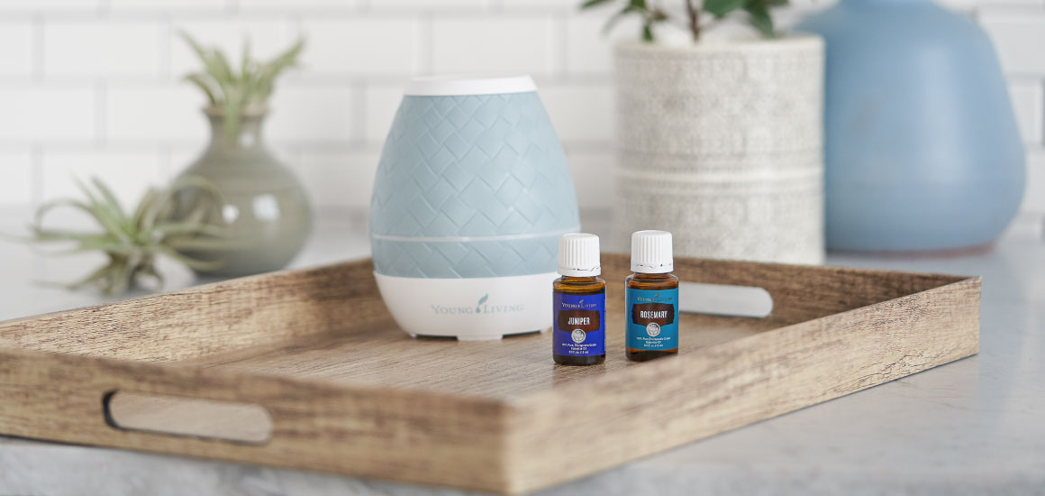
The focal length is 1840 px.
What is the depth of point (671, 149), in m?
1.291
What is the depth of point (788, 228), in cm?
130.9
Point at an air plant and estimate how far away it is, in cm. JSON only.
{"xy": [136, 232], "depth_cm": 129.8}
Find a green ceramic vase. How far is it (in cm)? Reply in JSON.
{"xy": [250, 200], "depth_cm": 131.8}
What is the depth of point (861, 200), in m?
1.395
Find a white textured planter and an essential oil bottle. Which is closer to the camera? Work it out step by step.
White textured planter: at (724, 147), depth ≈ 128.5 cm
Essential oil bottle: at (579, 304), depth ≈ 97.7 cm
Compare the depths: 97.7 < 128.5
Answer: essential oil bottle
